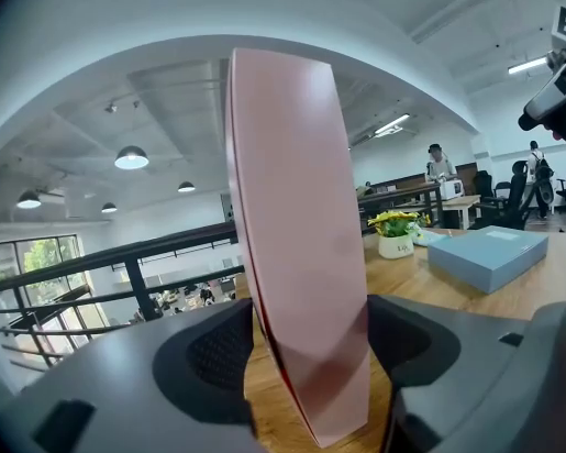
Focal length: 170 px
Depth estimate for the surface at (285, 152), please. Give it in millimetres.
62 millimetres
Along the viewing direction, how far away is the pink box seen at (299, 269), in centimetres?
6.6 centimetres
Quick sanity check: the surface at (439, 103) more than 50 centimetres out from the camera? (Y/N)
Y
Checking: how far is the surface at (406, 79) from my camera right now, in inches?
41.4 inches
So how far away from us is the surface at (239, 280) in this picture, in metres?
0.643 metres
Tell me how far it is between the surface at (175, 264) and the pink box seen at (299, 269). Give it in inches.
276.6 inches
